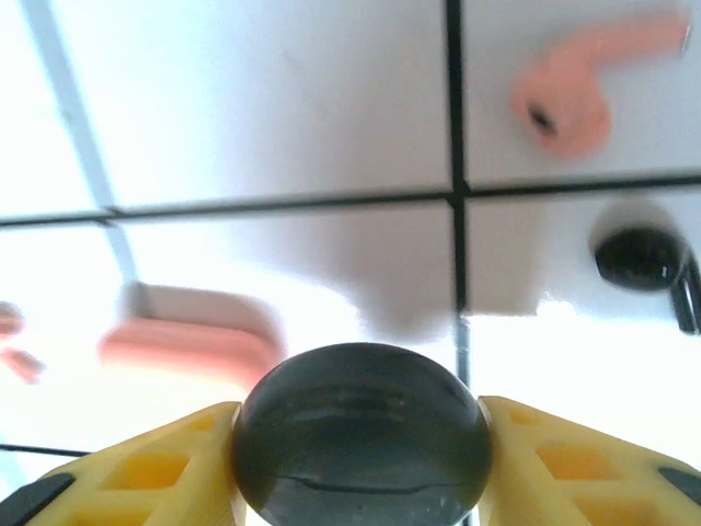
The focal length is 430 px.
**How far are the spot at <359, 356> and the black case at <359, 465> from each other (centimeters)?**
1.8 centimeters

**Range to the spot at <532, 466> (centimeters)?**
6.3 centimeters

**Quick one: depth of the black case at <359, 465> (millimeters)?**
72 millimeters

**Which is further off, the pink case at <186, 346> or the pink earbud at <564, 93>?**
the pink case

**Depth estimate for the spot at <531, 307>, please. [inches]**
4.4 inches

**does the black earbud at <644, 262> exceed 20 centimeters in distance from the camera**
no

